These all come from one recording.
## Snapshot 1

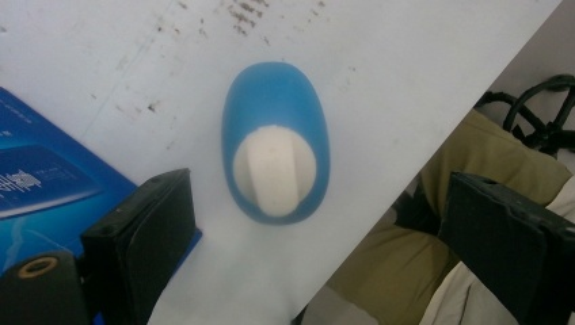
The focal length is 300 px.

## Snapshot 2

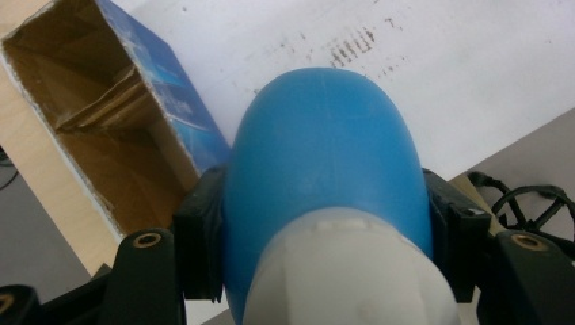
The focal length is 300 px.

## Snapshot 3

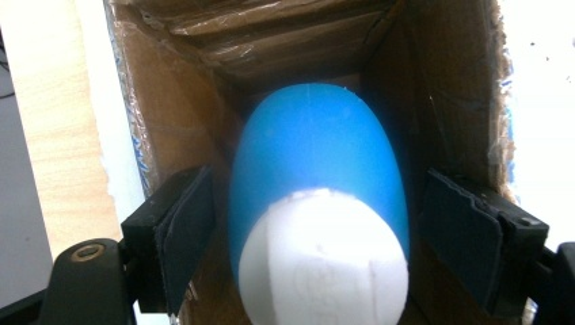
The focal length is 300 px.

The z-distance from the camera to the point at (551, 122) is 24 centimetres.
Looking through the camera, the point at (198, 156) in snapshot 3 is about 12 centimetres away.
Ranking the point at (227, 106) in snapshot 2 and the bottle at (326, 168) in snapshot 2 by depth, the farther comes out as the point at (227, 106) in snapshot 2.
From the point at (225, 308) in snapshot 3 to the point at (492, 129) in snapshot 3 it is 10 centimetres.
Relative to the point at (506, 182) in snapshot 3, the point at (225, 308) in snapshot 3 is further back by 3 centimetres.
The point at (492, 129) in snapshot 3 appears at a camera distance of 8 centimetres.
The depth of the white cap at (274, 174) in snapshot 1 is 11 centimetres.
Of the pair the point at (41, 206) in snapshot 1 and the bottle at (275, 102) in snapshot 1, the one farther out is the point at (41, 206) in snapshot 1.
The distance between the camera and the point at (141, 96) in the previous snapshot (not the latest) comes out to 32 centimetres.
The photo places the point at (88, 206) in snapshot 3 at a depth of 28 centimetres.
